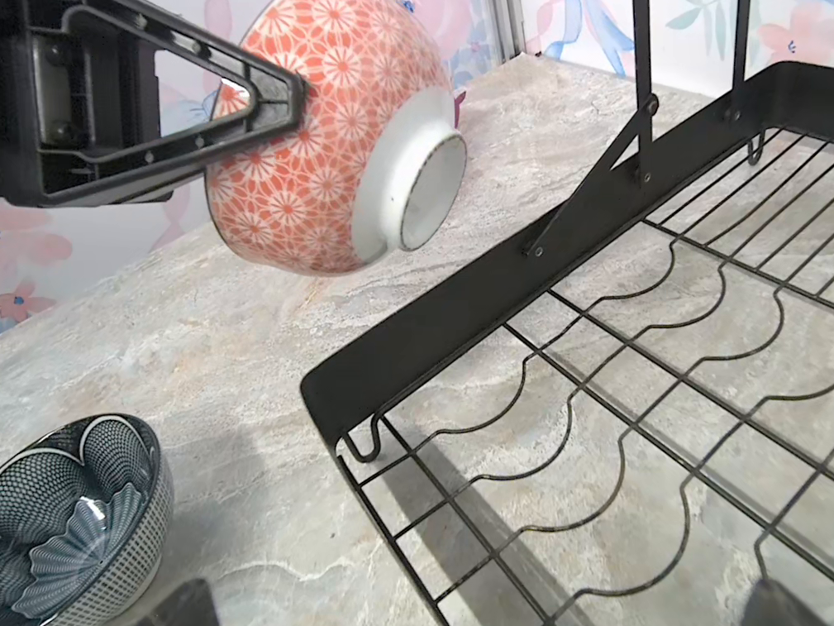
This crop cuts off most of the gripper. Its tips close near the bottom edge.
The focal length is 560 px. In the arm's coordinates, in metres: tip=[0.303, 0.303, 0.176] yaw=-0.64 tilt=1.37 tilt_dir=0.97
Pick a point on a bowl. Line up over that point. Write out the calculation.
Bowl: pixel (328, 141)
Spot straight below the gripper: below the picture
Error right in the picture ≈ -0.048 m
Error up in the picture ≈ 0.128 m
Picture right, in the arm's axes = (cos(yaw), sin(yaw)) = (cos(-0.64), sin(-0.64)) = (0.802, -0.597)
Picture up, in the arm's axes = (-sin(yaw), cos(yaw)) = (0.597, 0.802)
Move = error right * picture right + error up * picture up = -0.048 * (0.802, -0.597) + 0.128 * (0.597, 0.802) = (0.038, 0.131) m
Goal = tip + move = (0.303, 0.303) + (0.038, 0.131) = (0.341, 0.434) m
Length of the move = sqrt(0.038^2 + 0.131^2) = 0.136 m
Already lined up (within 0.02 m)? 0.136 >= 0.02, so no
